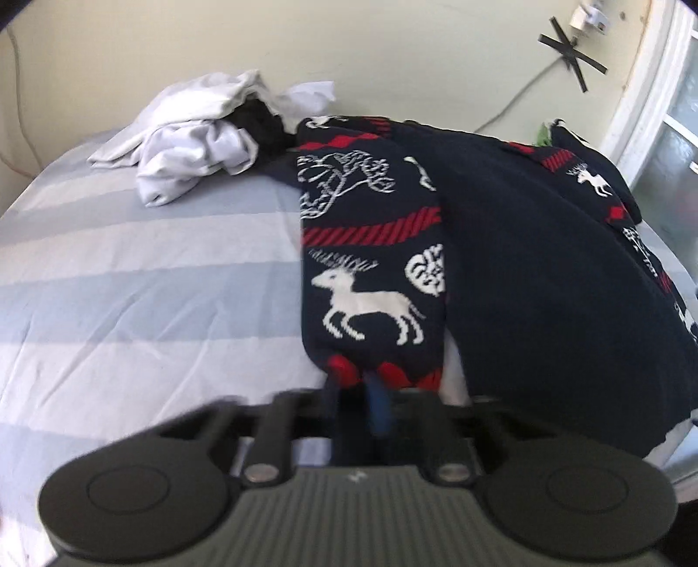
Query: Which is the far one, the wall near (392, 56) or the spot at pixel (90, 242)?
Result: the wall near (392, 56)
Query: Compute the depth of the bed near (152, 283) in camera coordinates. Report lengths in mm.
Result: 192 mm
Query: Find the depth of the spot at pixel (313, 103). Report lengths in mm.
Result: 352 mm
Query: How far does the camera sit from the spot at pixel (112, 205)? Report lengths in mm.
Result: 239 mm
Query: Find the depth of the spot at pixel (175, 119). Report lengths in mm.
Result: 226 mm
